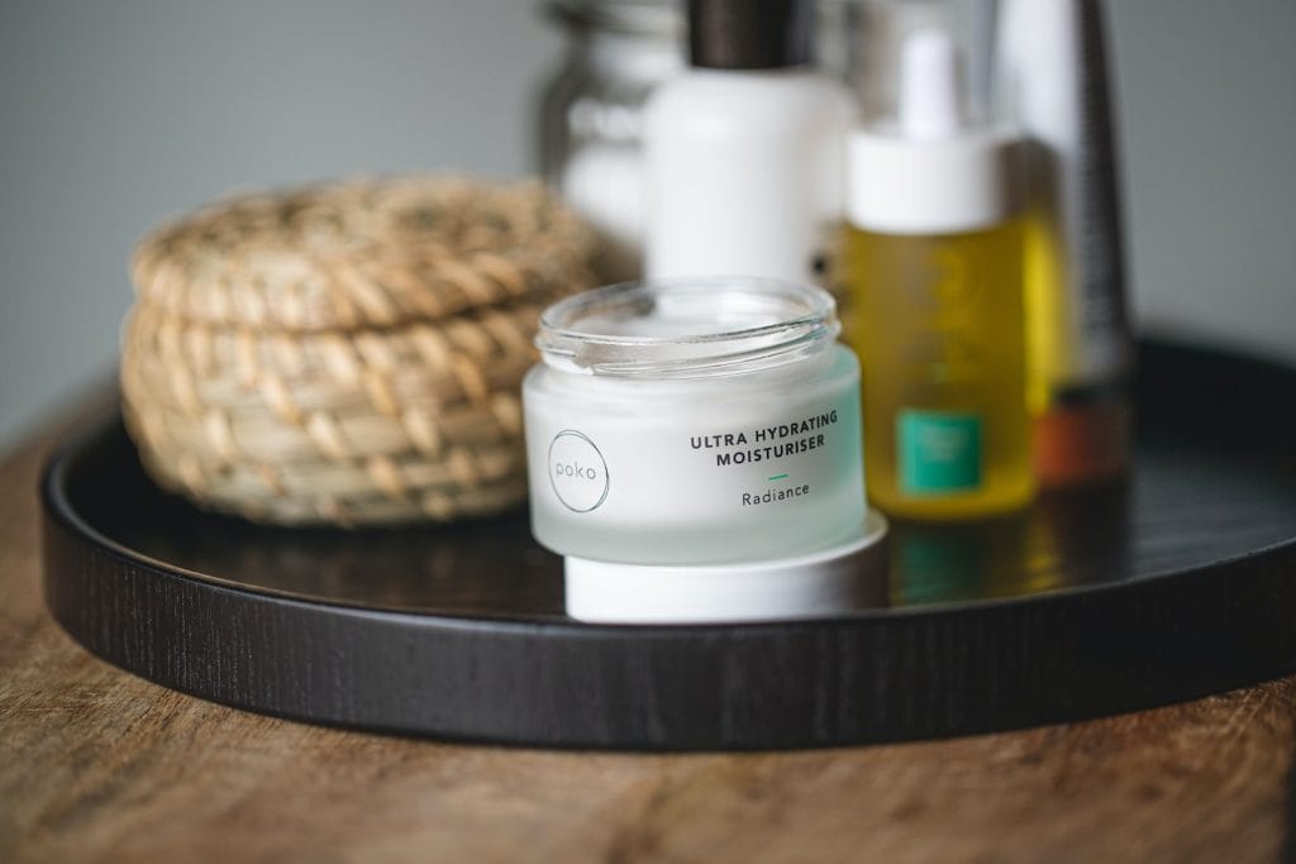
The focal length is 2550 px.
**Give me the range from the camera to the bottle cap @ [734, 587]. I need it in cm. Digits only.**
48.9

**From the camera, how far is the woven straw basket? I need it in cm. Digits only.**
55.2

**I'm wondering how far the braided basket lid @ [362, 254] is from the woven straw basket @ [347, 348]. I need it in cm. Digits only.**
2.4

